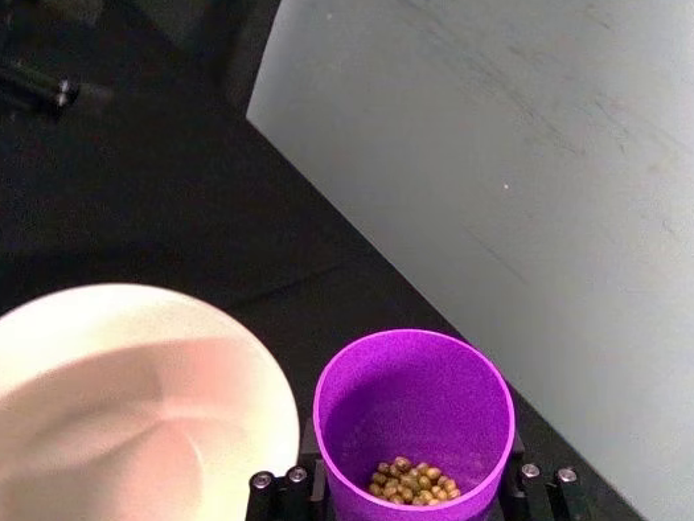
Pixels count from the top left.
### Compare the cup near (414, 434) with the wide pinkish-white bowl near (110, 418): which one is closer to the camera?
It's the cup.

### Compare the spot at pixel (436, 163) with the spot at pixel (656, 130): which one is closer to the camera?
It's the spot at pixel (656, 130).

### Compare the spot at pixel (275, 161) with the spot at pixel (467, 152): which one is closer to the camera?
It's the spot at pixel (275, 161).

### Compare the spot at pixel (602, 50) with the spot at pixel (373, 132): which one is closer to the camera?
It's the spot at pixel (602, 50).

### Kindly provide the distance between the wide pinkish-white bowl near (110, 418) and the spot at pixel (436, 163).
approx 61.8 centimetres

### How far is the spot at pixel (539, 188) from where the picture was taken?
That's 69.7 centimetres.

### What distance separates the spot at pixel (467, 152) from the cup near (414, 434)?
Straight line: 63.6 centimetres.

